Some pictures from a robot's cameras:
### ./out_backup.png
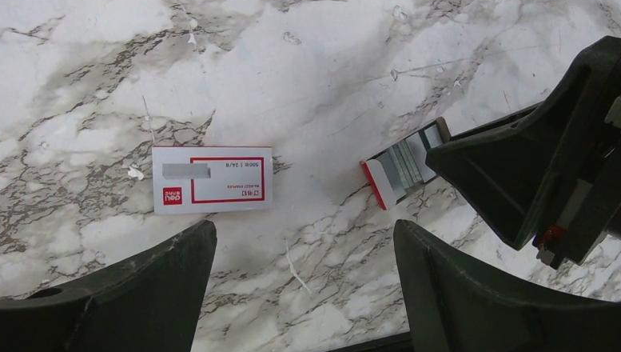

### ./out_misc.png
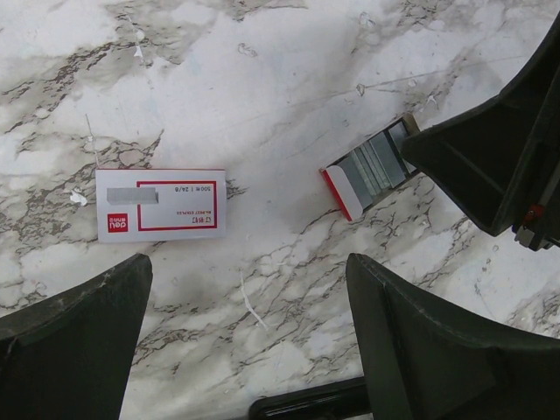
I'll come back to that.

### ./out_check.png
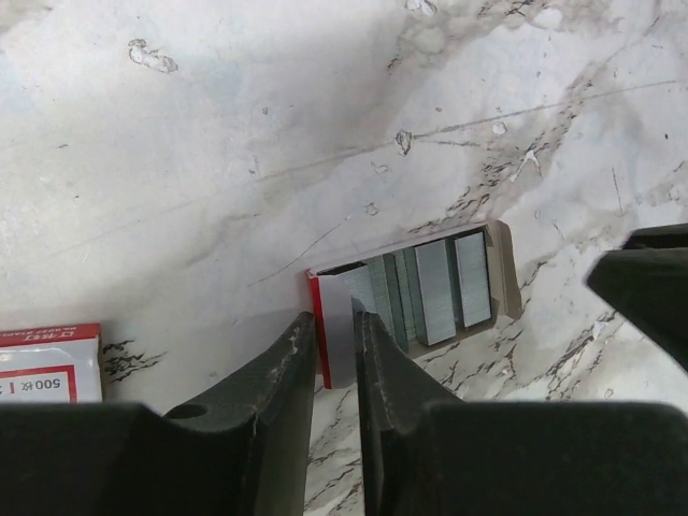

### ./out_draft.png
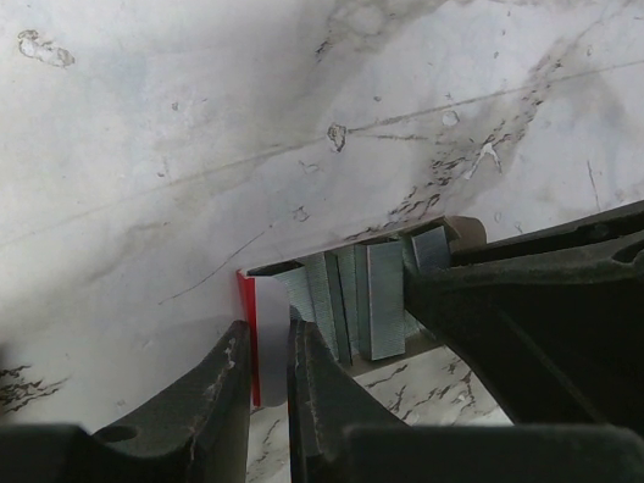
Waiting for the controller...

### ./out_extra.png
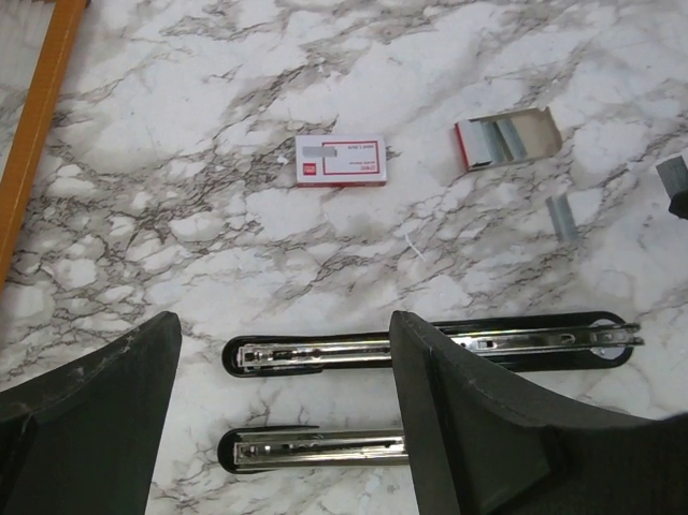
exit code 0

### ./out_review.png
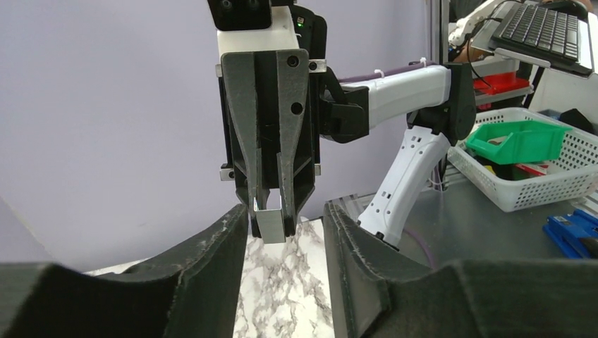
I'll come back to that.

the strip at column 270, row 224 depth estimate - 15.5 centimeters
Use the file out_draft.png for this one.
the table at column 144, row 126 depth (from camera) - 13.4 centimeters
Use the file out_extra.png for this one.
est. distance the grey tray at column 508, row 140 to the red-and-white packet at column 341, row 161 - 13.5 centimeters
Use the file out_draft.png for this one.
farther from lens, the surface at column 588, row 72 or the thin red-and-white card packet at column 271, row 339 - the surface at column 588, row 72
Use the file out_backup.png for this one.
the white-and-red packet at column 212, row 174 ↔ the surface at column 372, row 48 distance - 14.1 centimeters
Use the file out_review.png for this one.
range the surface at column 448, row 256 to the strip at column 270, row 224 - 55.3 centimeters
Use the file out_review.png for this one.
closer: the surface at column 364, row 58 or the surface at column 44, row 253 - the surface at column 364, row 58
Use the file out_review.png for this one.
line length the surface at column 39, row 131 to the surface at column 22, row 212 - 23.7 centimeters
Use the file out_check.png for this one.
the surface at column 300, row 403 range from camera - 9.6 centimeters
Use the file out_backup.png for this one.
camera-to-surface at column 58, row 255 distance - 19.3 centimeters
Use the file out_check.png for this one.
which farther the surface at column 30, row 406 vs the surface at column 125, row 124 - the surface at column 125, row 124
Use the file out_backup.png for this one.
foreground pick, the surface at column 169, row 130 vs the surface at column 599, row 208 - the surface at column 599, row 208
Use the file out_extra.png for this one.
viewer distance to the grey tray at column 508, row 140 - 37.8 centimeters
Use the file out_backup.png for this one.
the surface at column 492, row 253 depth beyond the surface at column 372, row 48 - 4.2 centimeters
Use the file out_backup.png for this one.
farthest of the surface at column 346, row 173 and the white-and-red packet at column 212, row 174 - the surface at column 346, row 173
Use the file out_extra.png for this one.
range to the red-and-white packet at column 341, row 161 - 35.3 centimeters
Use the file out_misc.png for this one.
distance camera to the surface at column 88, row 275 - 20.3 centimeters
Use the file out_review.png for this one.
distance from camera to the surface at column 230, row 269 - 10.9 centimeters
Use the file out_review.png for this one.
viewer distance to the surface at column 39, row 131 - 65.0 centimeters
